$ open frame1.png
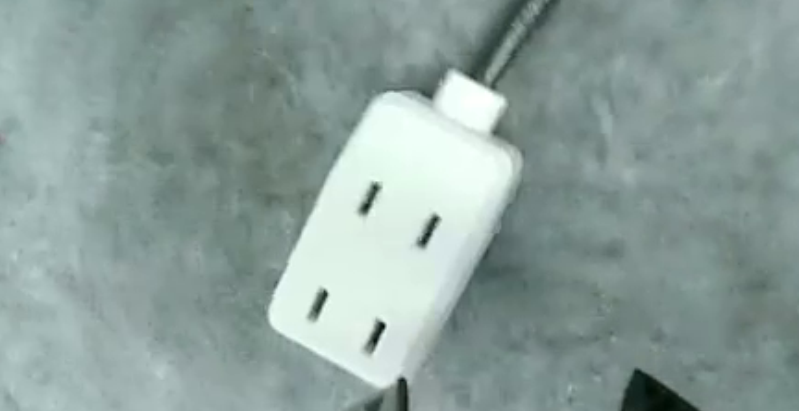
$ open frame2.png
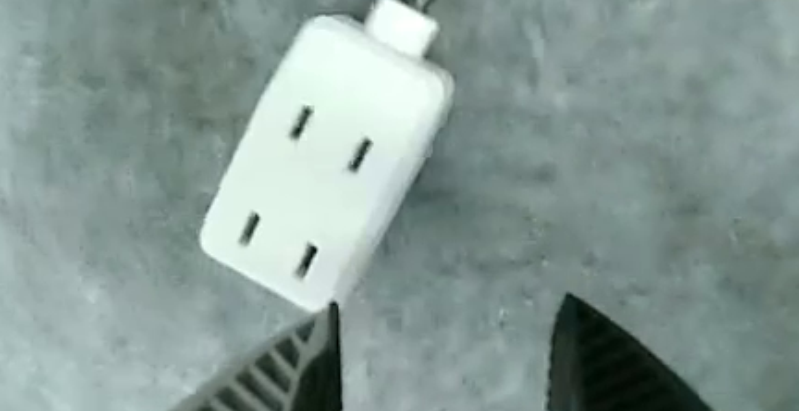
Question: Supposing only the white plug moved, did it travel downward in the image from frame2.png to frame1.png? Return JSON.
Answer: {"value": "yes"}

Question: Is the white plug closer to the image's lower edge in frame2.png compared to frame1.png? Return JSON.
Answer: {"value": "no"}

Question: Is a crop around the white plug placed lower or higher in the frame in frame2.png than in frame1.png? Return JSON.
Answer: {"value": "higher"}

